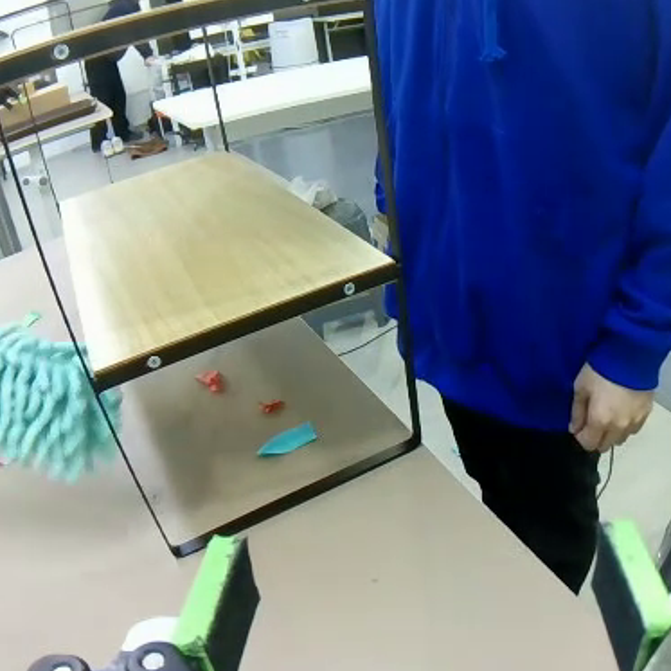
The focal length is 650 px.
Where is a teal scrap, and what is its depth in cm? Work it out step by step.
Position in the image: (288, 439)
Endpoints: (259, 456), (313, 428)
Apparent size = √((313 - 259)² + (456 - 428)²) = 61 px
Actual size ≈ 5.1 cm
Distance = focal length × actual size / apparent size = 650 × 5.1 / 61 = 54.3 cm
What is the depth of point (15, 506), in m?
0.483
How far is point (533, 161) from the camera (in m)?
0.538
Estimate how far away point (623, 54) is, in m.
0.458
